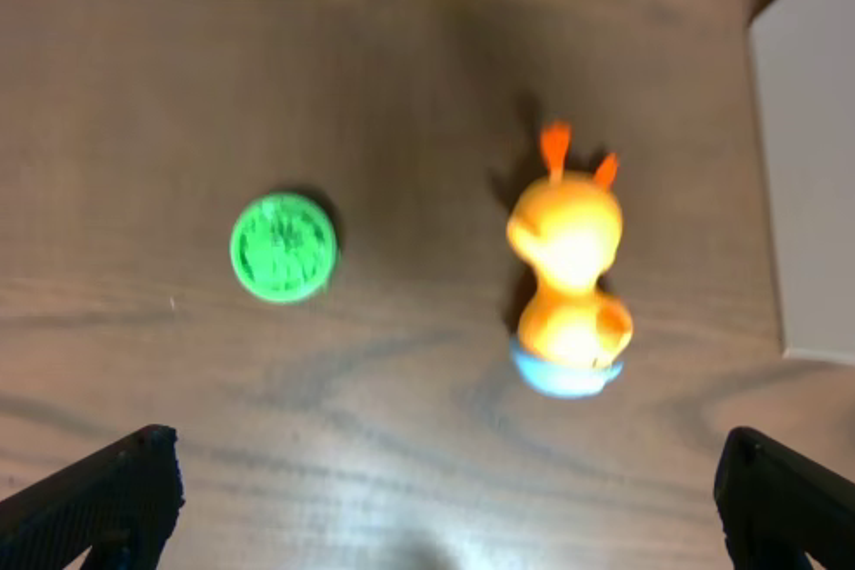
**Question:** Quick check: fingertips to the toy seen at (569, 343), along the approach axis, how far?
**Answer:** The along-axis distance from the fingertips to the toy seen at (569, 343) works out to 5.5 in.

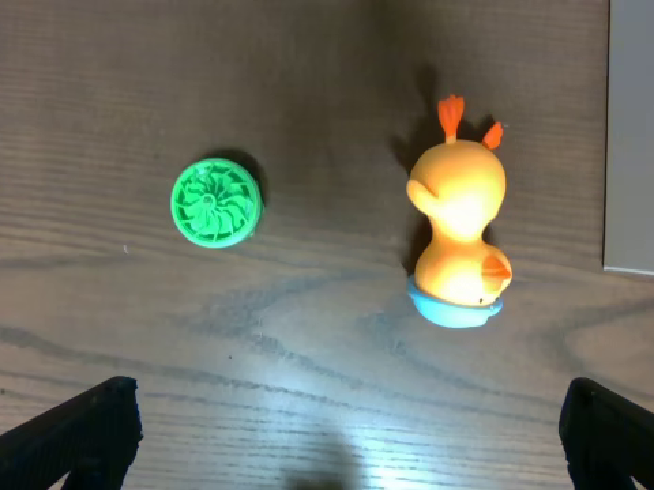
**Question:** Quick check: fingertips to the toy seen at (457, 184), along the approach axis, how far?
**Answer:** The along-axis distance from the fingertips to the toy seen at (457, 184) works out to 6.0 in.

